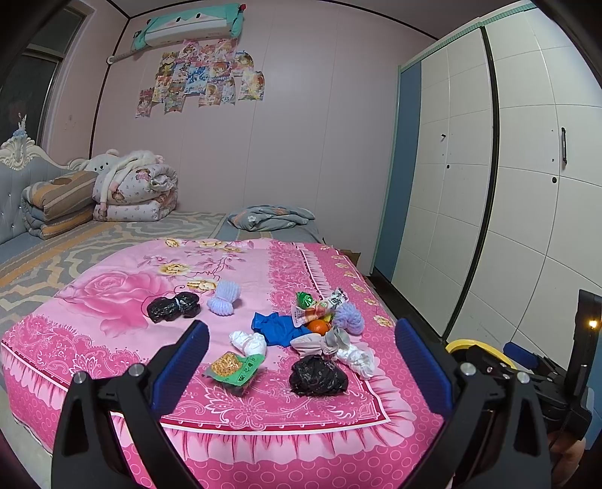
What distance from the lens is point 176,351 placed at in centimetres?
8.0

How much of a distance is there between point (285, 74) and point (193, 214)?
55.15 inches

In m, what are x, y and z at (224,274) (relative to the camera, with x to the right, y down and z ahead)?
(-0.223, 0.054, 0.650)

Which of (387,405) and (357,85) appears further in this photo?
(357,85)

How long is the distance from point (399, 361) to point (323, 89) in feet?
6.51

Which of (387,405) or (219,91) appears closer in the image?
(387,405)

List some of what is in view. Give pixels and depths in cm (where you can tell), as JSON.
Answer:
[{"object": "white crumpled tissue wad", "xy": [248, 343], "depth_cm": 34.9}, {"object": "pale lilac foam fruit net", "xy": [224, 297]}, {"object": "pink floral bedspread", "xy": [113, 338], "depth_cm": 29.3}, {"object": "orange round fruit", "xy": [319, 327], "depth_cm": 42.8}]

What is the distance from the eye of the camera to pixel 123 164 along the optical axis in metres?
1.18

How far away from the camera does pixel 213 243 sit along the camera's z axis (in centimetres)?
94.1

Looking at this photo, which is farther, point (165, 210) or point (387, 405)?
point (165, 210)

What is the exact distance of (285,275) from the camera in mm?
700

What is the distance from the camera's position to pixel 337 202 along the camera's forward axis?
6.251ft

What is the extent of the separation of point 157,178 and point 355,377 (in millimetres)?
1663

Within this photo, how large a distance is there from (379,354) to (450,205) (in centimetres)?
110.7

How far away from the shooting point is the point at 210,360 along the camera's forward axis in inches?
12.65

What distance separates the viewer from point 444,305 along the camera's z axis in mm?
1096

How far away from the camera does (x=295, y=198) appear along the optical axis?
6.135ft

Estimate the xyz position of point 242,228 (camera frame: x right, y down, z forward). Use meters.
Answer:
(-0.353, -0.169, 1.354)
